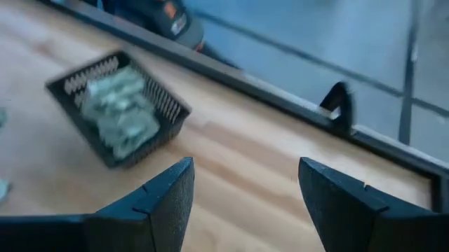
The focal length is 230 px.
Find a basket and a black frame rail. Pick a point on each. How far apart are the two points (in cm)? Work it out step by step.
Basket: pixel (66, 87), depth ≈ 30.0 cm
Black frame rail: pixel (429, 167), depth ≈ 32.3 cm
Offset across the image ≈ 51.5 cm
Depth offset = 32.3 - 30.0 = 2.3 cm
Distance = √(offset across the image² + depth offset²) = √(51.5² + 2.3²) = 51.6 cm
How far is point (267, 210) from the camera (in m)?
0.281
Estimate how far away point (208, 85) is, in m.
0.378
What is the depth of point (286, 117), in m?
0.361
